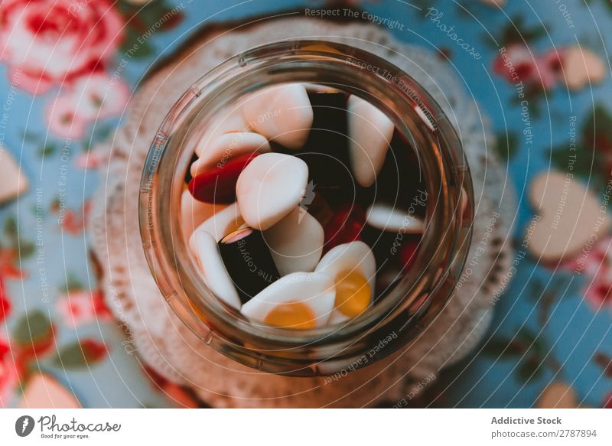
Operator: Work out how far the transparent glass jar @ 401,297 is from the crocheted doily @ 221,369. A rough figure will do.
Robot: approximately 6 centimetres
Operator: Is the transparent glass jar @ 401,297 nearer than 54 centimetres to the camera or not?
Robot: yes
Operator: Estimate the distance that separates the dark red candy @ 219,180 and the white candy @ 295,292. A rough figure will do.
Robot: approximately 4 centimetres
